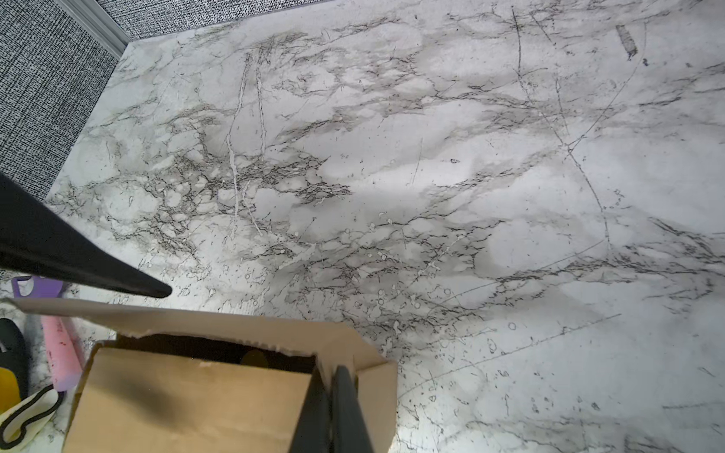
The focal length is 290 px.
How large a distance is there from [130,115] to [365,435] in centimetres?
62.0

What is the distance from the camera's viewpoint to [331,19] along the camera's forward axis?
0.437 m

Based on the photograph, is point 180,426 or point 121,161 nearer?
point 180,426

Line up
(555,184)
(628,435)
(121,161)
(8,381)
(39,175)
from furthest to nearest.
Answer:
(39,175)
(121,161)
(8,381)
(555,184)
(628,435)

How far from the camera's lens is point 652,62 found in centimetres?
30.5

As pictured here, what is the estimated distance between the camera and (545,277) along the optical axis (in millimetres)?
261

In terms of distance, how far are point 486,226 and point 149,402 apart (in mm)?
275

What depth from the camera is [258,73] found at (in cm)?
43.2

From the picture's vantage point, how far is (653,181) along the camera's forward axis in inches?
10.63

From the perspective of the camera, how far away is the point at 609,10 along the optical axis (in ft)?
1.100

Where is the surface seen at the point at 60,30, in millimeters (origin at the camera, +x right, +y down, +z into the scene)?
(-593, -359, 501)

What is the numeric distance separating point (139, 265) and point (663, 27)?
2.081 feet

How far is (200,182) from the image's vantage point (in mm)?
382

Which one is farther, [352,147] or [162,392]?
[352,147]

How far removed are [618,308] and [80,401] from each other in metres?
0.351

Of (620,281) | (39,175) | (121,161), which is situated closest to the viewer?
(620,281)

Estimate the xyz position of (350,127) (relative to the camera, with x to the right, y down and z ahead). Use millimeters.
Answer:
(-17, -116, 359)

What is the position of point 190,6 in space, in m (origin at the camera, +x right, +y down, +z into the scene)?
(-0.335, -0.401, 0.523)

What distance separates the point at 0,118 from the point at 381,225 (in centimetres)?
67.2

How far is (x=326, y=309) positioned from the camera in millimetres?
288

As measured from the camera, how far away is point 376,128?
13.74 inches

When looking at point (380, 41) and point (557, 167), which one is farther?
point (380, 41)

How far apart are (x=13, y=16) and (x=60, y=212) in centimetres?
34.6
